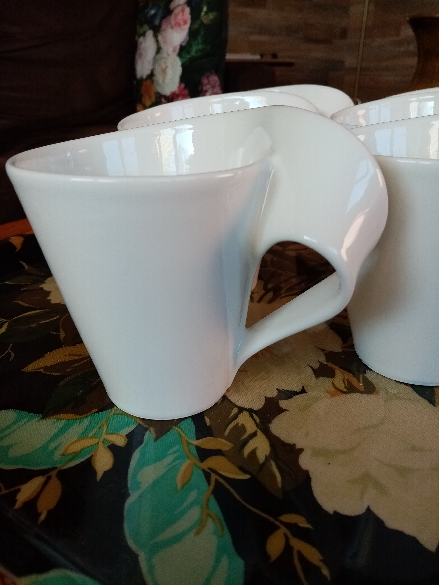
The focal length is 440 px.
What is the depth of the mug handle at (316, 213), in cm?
16.2
